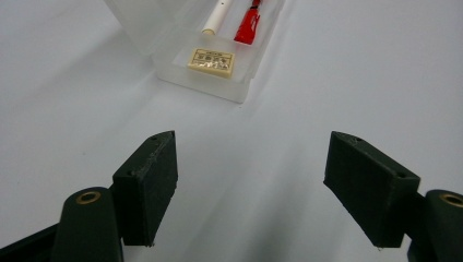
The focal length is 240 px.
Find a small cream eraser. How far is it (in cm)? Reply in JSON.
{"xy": [211, 62], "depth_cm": 17.5}
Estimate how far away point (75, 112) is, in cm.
16.2
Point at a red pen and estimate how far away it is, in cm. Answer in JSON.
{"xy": [245, 35], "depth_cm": 20.4}
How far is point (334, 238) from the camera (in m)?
0.127
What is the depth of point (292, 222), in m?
0.131
